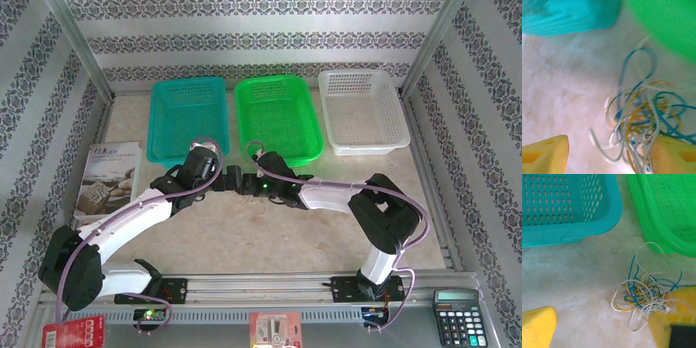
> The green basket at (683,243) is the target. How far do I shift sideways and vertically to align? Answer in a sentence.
The in-plane displacement between the gripper axis and the green basket at (683,243) amounts to 2.6 in right and 0.7 in up.
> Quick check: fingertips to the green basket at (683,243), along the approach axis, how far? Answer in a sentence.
Along where the gripper points, the separation between its tips and the green basket at (683,243) is 3.7 in.
